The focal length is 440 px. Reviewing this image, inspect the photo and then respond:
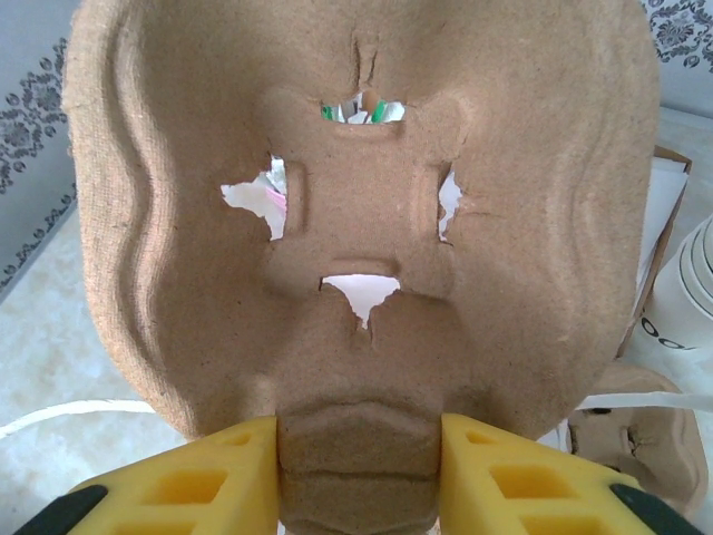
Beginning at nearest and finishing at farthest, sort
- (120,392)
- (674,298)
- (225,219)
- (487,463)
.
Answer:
(487,463) → (225,219) → (674,298) → (120,392)

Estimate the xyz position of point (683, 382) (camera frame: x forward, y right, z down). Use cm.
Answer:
(38.5, 29.0, 9.8)

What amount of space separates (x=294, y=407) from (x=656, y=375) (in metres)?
0.34

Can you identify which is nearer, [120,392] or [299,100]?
[299,100]

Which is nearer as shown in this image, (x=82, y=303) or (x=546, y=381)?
(x=546, y=381)

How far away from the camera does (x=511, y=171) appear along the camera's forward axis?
0.09 m

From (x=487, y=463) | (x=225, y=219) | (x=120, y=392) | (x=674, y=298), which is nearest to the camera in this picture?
(x=487, y=463)

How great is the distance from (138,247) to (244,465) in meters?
0.04

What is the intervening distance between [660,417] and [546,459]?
328 mm

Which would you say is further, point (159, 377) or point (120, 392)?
point (120, 392)

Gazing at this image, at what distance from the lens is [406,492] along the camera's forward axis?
0.286 feet

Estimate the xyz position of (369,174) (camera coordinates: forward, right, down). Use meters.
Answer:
(0.118, 0.003, -0.026)

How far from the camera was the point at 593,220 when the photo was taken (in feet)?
0.26

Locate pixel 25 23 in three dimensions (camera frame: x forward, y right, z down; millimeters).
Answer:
(500, -382, -286)

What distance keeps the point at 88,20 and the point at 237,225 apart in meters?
0.05

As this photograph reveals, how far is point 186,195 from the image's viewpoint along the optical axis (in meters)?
0.08

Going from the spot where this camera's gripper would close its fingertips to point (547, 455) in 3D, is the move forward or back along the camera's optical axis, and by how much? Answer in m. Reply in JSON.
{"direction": "back", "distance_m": 0.021}

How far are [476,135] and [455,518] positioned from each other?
0.269ft

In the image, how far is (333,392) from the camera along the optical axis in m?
0.09

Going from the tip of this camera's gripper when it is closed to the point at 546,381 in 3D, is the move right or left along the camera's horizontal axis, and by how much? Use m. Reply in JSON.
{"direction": "right", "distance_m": 0.038}

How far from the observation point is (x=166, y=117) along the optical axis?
0.08 m

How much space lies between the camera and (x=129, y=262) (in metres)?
0.08

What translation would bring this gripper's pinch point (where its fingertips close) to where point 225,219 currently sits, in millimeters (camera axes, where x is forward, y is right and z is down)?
(2, -29, -47)

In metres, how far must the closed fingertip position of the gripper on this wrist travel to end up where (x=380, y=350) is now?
0.02

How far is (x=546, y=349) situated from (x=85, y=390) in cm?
51.5

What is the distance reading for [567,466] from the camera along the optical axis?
0.07 metres

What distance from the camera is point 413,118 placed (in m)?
0.11
